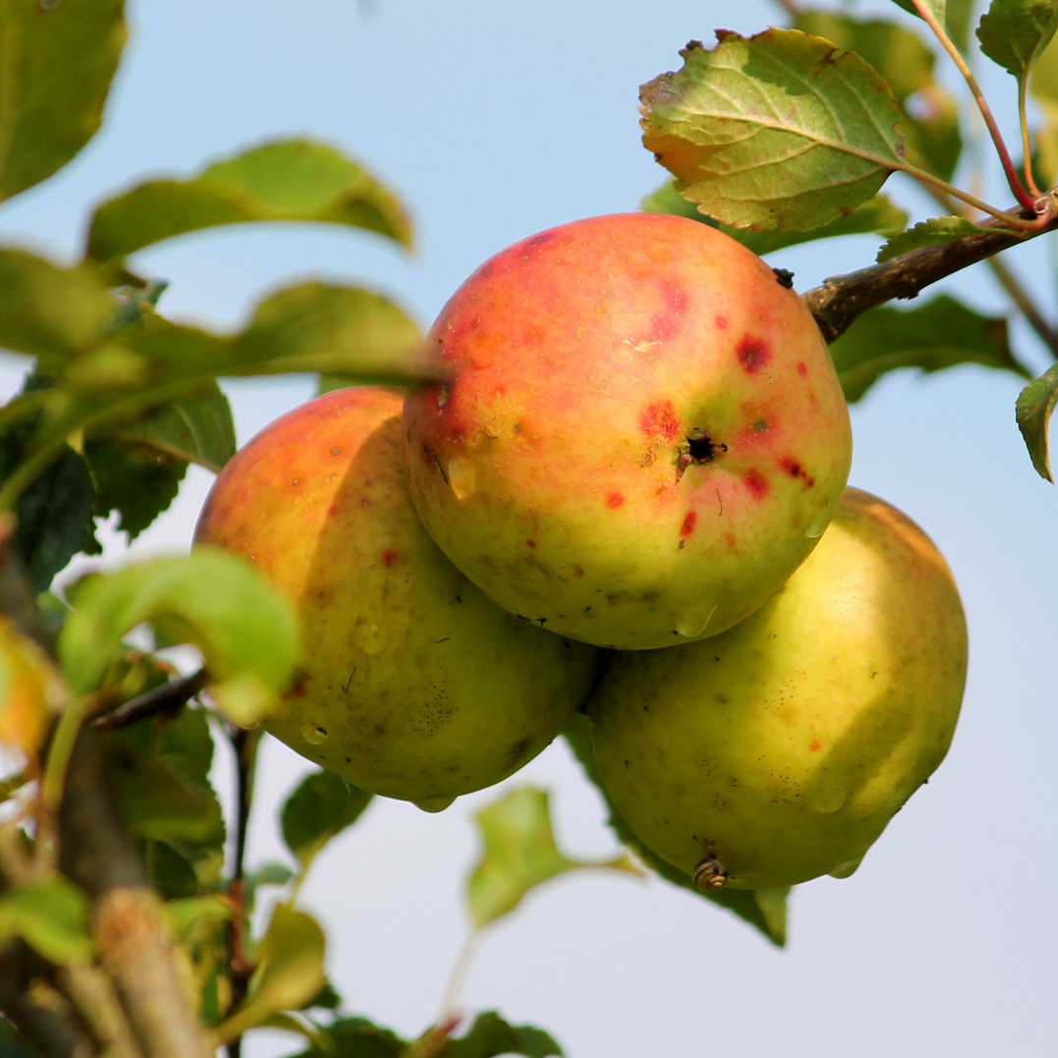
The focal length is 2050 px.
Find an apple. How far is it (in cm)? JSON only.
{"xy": [627, 429], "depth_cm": 33.6}
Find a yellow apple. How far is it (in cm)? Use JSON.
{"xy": [384, 614], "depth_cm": 36.6}
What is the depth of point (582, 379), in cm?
33.7
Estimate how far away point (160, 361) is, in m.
0.257
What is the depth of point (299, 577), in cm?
37.0
